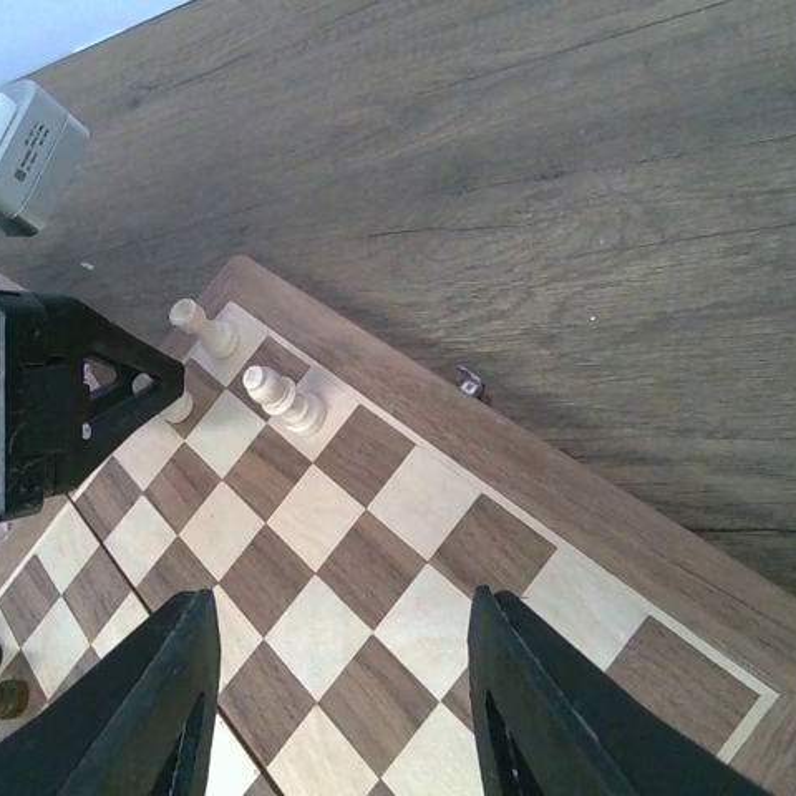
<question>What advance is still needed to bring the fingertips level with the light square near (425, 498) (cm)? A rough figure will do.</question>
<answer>12 cm</answer>
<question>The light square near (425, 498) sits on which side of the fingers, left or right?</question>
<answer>Right</answer>
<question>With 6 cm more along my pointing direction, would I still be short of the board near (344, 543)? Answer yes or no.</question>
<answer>Yes</answer>
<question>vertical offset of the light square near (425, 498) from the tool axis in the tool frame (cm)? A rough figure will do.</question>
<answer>6 cm down</answer>
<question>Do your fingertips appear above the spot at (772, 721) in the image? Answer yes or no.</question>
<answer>Yes</answer>
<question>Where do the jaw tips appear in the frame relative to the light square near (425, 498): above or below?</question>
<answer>Below</answer>
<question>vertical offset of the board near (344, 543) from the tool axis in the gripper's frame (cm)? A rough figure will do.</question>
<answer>8 cm down</answer>
